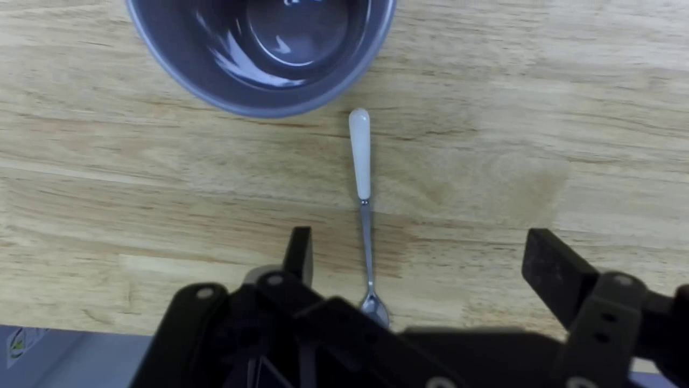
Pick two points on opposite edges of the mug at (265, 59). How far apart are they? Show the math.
Real span ≈ 6.9 cm
Edge pixels: (156, 59), (373, 59)
Apparent span = 373 - 156 = 217 px
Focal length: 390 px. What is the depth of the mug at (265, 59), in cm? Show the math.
Depth = focal length × real span / apparent span = 390 × 6.9 / 217 = 12.4 cm
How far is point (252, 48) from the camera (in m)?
0.236
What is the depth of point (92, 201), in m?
0.275
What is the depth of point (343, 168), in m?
0.270
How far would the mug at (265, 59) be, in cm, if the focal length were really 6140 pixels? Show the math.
Depth = focal length × real span / apparent span = 6140 × 6.9 / 217 = 195.2 cm
